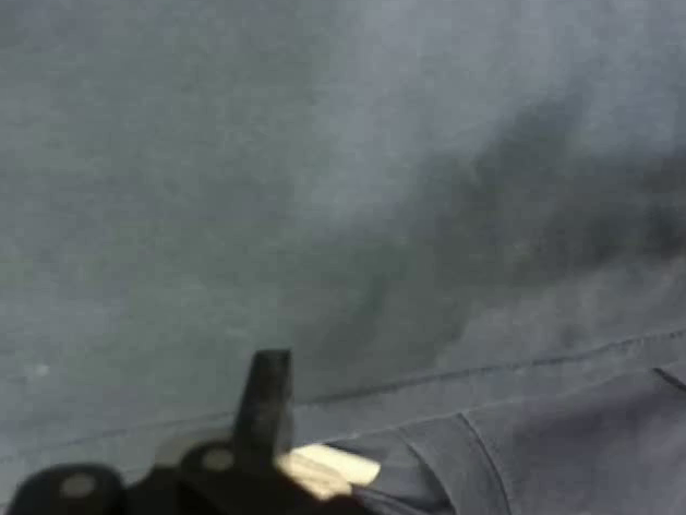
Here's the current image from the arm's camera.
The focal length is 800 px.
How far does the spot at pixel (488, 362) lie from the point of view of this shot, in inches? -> ~10.4 in
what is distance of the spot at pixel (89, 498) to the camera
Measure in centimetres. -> ~10.4 cm
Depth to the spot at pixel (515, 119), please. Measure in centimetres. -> ~23.2 cm
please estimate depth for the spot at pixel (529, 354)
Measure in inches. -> ~10.5 in
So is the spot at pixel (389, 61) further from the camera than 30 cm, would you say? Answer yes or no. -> no
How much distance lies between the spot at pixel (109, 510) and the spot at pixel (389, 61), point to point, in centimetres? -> ~15.2 cm
